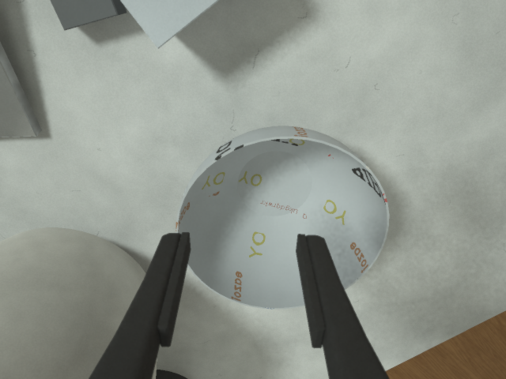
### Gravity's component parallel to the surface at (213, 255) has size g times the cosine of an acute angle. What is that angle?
Approximately 20 deg

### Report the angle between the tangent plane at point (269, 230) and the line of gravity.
Approximately 51 deg

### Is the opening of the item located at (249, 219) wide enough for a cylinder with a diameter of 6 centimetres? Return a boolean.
True

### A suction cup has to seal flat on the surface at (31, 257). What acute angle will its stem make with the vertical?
Approximately 81 deg

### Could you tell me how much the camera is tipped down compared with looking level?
Approximately 60 deg

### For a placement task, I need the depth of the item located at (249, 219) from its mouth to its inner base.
Approximately 5 centimetres

